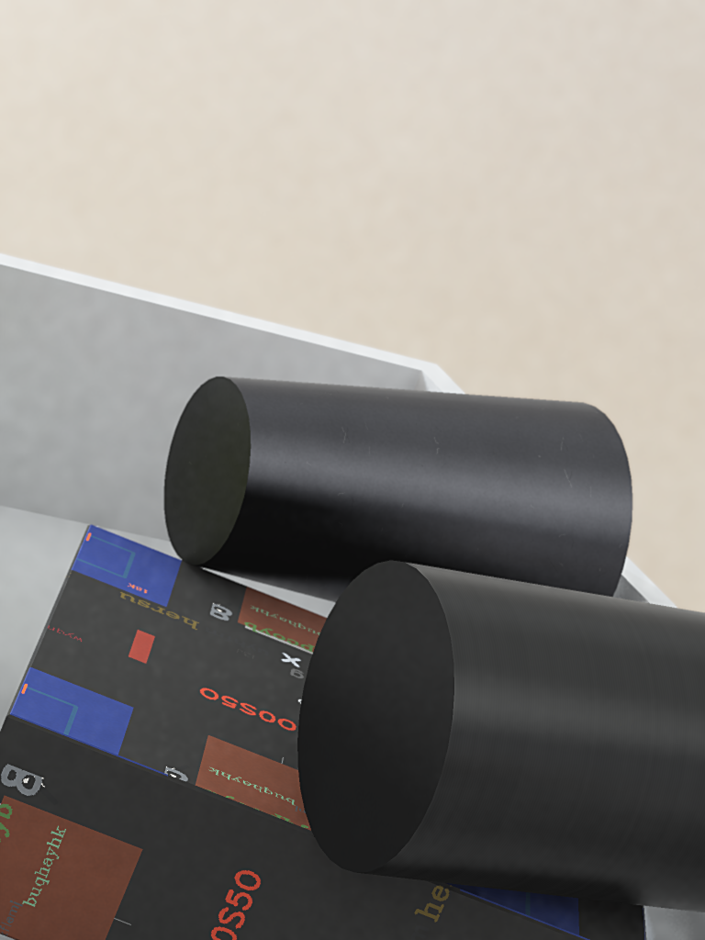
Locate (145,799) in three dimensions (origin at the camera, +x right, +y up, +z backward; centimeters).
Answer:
(-4.5, -7.1, -70.0)

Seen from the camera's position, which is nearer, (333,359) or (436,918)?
(436,918)

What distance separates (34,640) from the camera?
87.3 cm

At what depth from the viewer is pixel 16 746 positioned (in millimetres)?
698

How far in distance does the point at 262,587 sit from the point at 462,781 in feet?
1.063

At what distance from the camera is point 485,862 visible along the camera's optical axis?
67.7cm

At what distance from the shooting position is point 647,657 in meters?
0.687

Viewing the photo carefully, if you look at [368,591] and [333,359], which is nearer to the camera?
[368,591]

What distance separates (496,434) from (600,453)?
0.030m

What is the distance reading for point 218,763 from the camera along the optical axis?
2.347ft

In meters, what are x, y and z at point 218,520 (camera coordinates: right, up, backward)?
(-0.033, -0.012, -0.810)

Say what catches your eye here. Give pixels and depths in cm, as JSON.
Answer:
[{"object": "cup", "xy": [396, 486], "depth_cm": 81.5}]

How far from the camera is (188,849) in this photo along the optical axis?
0.703m

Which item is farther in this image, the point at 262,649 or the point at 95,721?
the point at 262,649

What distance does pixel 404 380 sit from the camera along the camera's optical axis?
0.992 meters

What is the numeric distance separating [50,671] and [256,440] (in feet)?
0.333

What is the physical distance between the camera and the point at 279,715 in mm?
755

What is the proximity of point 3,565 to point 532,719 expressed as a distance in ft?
0.930
